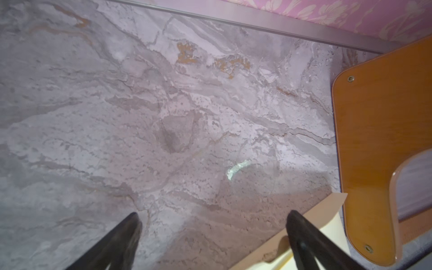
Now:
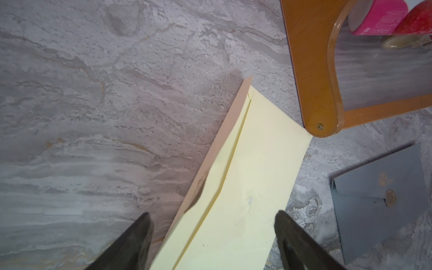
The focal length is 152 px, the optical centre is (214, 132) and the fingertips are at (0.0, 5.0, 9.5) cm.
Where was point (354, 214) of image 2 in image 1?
out of view
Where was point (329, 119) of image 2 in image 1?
[383, 249]
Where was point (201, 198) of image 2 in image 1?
out of view
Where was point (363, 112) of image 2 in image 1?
[410, 225]
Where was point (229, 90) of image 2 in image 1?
[276, 202]
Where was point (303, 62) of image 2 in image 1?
[353, 173]
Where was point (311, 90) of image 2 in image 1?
[360, 206]
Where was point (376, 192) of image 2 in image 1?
out of view
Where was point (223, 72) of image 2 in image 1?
[272, 183]
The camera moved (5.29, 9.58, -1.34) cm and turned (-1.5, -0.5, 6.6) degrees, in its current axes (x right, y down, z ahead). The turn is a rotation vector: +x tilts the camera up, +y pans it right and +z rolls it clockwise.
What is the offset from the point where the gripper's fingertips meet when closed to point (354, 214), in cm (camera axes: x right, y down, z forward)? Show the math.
Match in image 1: out of view, so can't triangulate
Depth ≈ 20.6 cm
Right of the camera ≈ 19.1 cm
Down from the camera ≈ 10.5 cm
From the fingertips = (right, down, depth) - fingertips = (19.1, 10.5, 20.6) - (0.0, 5.0, 9.5) = (19.1, 5.5, 11.1) cm
Would the fingertips close on that exact spot? no
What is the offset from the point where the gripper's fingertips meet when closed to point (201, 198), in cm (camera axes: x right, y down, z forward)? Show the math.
Match in image 1: out of view, so can't triangulate
Depth ≈ 14.3 cm
Right of the camera ≈ -1.2 cm
Down from the camera ≈ 5.8 cm
From the fingertips = (right, down, depth) - fingertips = (-1.2, 5.8, 14.3) - (0.0, 5.0, 9.5) = (-1.2, 0.8, 4.8) cm
Would the fingertips close on that exact spot? no
